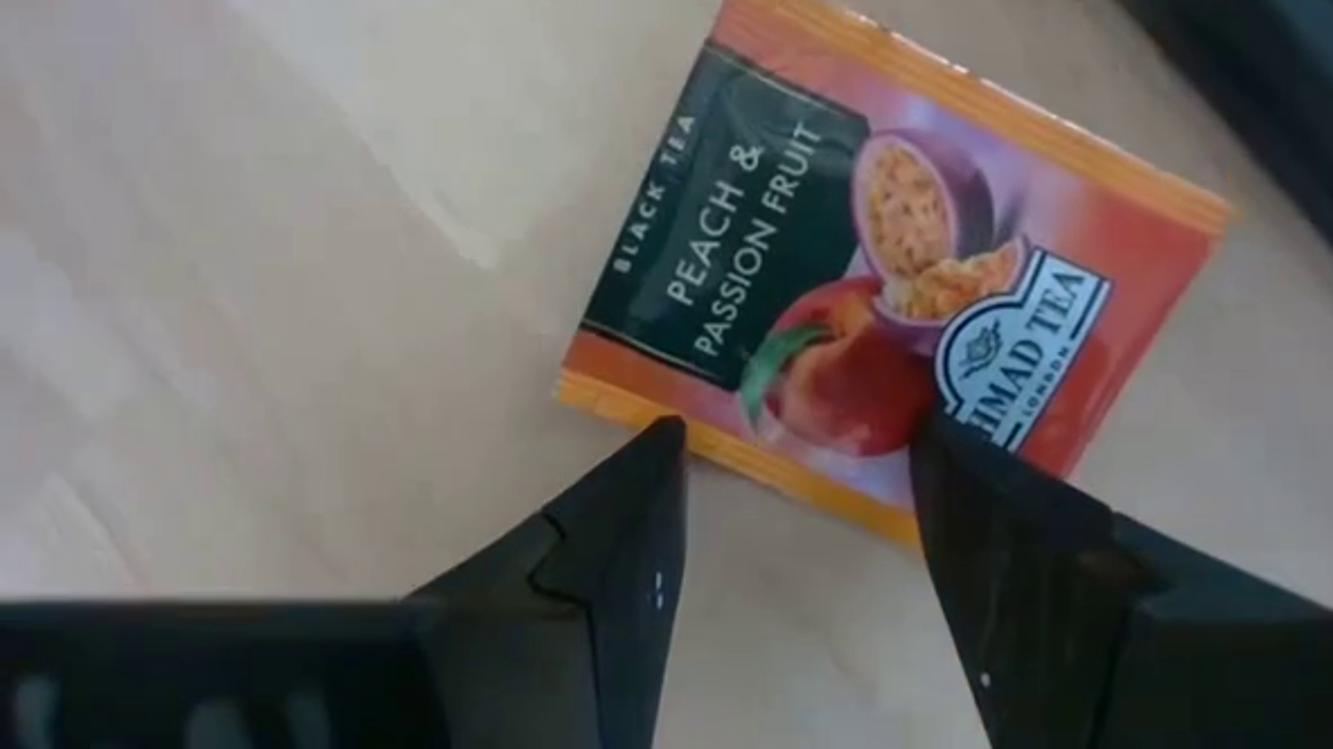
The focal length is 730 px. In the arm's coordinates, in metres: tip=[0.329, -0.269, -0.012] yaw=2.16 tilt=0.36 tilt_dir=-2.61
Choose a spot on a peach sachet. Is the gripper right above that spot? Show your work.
Peach sachet: at (889, 276)
Spot straight below the gripper: (794, 464)
Error right in the image ≈ 0.009 m
Error up in the image ≈ 0.026 m
Image right, in the arm's axes = (cos(yaw), sin(yaw)) = (cos(2.16), sin(2.16)) = (-0.556, 0.831)
Image up, in the arm's axes = (-sin(yaw), cos(yaw)) = (-0.831, -0.556)
Move = error right × image right + error up × image up = 0.009 × (-0.556, 0.831) + 0.026 × (-0.831, -0.556) = (-0.027, -0.007) m
New position = tip + move = (0.329, -0.269) + (-0.027, -0.007) = (0.302, -0.276) m
Length of the move = √((-0.027)² + (-0.007)²) = 0.028 m
Lined up (within 0.02 m)? 0.028 ≥ 0.02, so no
